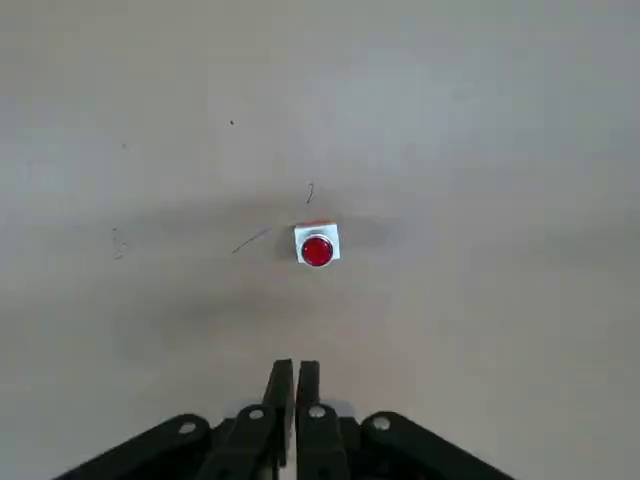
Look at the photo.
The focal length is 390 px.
What depth does the camera see the red-capped switch at <317, 246> at? Answer: roughly 304 millimetres
What depth does the camera see the point at <201, 195> at? Answer: roughly 370 millimetres
What depth does the camera see the point at <514, 417> at? Answer: roughly 416 millimetres
What depth does the camera see the point at <480, 109> at? Answer: roughly 354 millimetres
What depth does the camera see the point at <259, 246> at? Answer: roughly 380 millimetres
